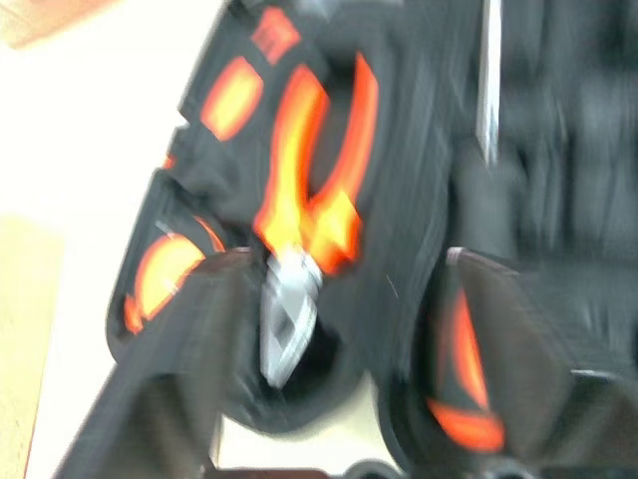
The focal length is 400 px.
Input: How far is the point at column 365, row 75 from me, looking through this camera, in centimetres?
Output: 15.3 centimeters
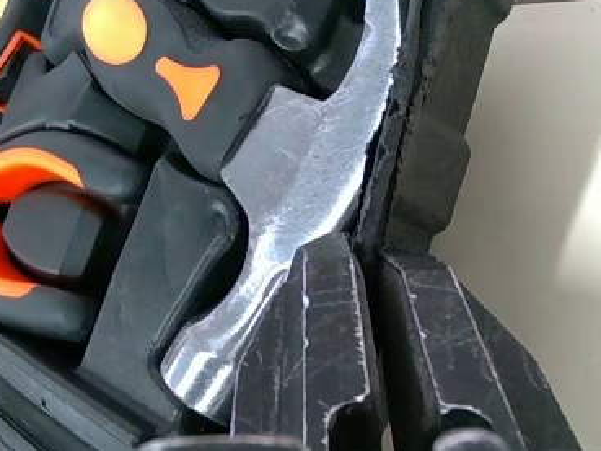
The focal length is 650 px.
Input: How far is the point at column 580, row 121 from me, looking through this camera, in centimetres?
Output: 13.0 centimeters
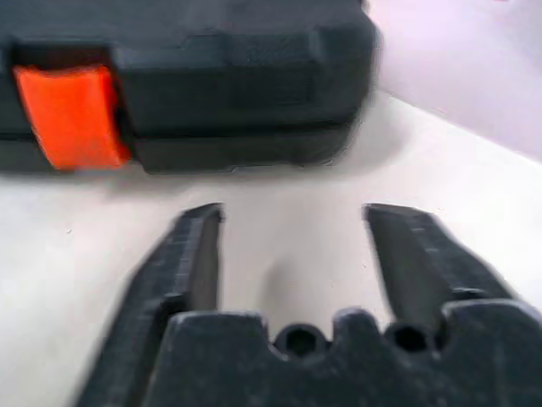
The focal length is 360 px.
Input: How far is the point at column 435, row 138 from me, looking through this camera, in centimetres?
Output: 18.4 centimeters
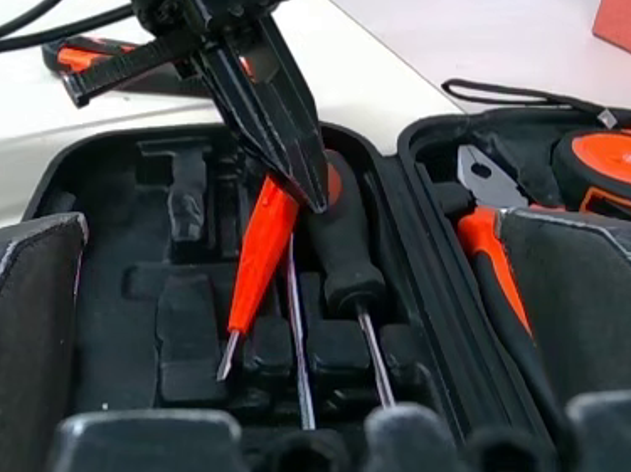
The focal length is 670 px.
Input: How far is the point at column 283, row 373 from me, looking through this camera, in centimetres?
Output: 20.6 centimeters
